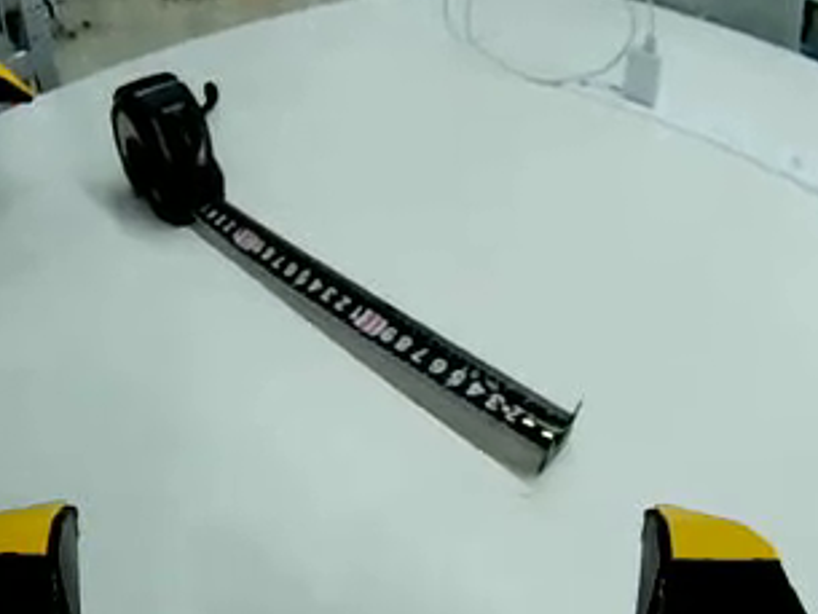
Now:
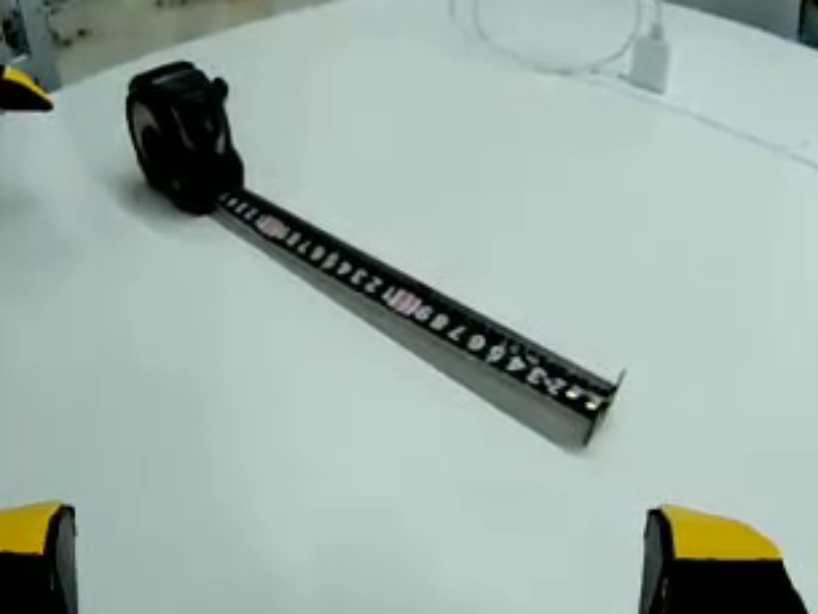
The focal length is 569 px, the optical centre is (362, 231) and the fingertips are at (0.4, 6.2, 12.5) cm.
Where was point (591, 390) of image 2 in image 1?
[547, 419]
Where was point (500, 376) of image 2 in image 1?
[458, 401]
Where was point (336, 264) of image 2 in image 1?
[308, 280]
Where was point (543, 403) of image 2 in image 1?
[499, 430]
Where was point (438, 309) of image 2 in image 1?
[402, 331]
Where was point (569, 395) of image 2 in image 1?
[526, 423]
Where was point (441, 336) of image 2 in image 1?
[403, 358]
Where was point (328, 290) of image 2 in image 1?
[299, 307]
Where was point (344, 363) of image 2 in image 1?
[313, 380]
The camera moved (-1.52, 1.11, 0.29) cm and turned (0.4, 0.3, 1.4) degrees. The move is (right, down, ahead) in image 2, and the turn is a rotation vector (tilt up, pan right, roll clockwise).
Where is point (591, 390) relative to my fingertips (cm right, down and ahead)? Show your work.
In image 1: (547, 419)
Lens distortion: too large to triangulate
Depth ≈ 19.8 cm
Right of the camera ≈ 8.7 cm
Down from the camera ≈ 6.0 cm
Offset = (right, down, depth) - fingertips = (8.7, 6.0, 19.8) - (0.4, 6.2, 12.5) = (8.3, -0.2, 7.3) cm
If I closed now, would that point be between the fingertips? no
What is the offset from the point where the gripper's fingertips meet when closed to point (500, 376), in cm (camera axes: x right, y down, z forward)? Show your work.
In image 1: (458, 401)
Lens distortion: small
Corrected for the turn = (458, 401) rotated by (-0.4, -0.3, -1.4) degrees = (459, 403)
Parallax in x = 459 - 500 = -41 px
Pixels from centre = 459 - 362 = 97 px
Depth = (focal length * move right - pixels from centre * move ahead) / parallax = (569 * (-1.52) - 97 * 0.29) / (-41) = (-864.88 - 28.13) / (-41) = -893.01 / (-41) = 21.8 cm
Right of the camera ≈ 5.5 cm
Down from the camera ≈ 5.8 cm
Offset = (right, down, depth) - fingertips = (5.5, 5.8, 21.8) - (0.4, 6.2, 12.5) = (5.1, -0.4, 9.3) cm
If I closed now, would that point be between the fingertips? no
